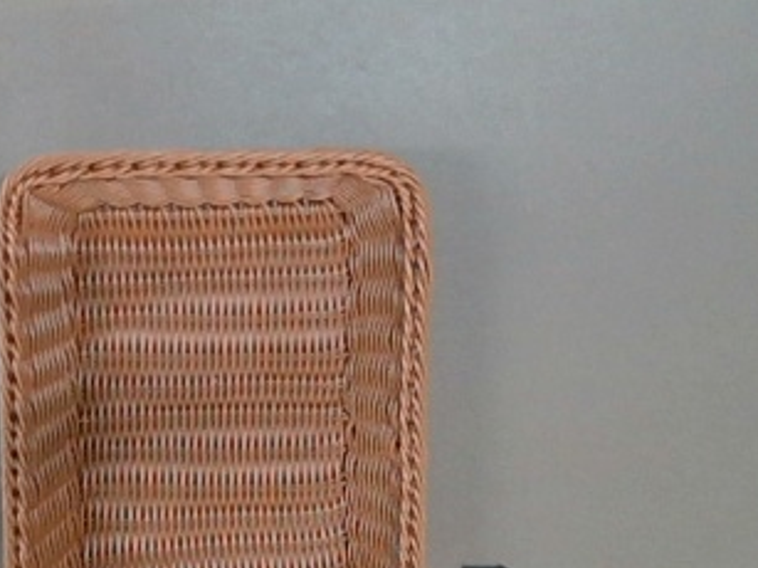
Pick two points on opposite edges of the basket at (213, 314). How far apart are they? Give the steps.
Real span ~ 23.9 cm
Edges: (2, 441), (422, 437)
Span in pixels = sqrt((422 - 2)**2 + (441 - 437)**2) = 420 px
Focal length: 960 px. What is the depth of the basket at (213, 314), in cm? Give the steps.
Depth = focal length * real span / span in pixels = 960 * 23.9 / 420 = 54.6 cm
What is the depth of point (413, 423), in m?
0.544
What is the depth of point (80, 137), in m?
0.577
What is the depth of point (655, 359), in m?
0.601
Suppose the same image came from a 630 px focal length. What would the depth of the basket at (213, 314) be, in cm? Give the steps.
Depth = focal length * real span / span in pixels = 630 * 23.9 / 420 = 35.9 cm
